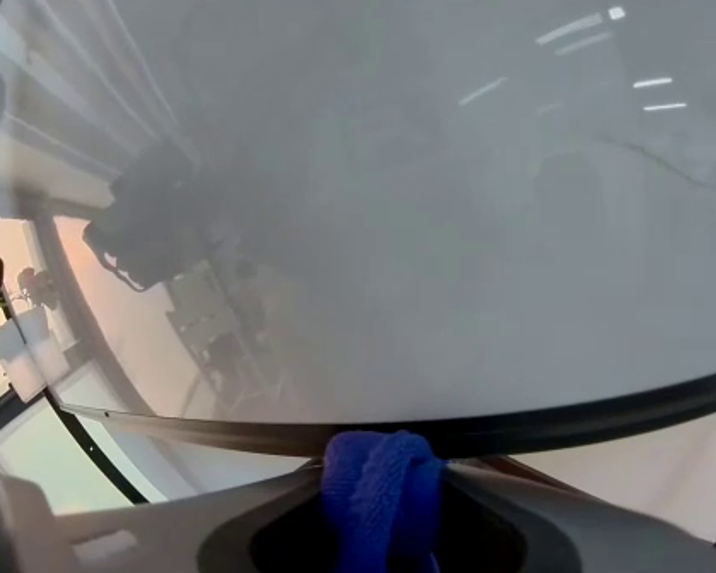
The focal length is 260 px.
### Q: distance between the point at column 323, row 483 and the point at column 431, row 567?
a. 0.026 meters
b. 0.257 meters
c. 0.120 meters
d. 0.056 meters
d. 0.056 meters

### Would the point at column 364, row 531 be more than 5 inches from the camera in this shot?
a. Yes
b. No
b. No

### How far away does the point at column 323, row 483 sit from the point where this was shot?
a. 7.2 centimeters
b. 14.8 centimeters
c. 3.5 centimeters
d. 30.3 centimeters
a. 7.2 centimeters

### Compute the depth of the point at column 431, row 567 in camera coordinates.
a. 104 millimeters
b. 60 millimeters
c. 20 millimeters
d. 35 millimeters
b. 60 millimeters

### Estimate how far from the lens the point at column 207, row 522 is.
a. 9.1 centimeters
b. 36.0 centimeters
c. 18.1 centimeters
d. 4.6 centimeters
d. 4.6 centimeters

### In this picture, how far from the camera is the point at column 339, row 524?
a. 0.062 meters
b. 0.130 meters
a. 0.062 meters

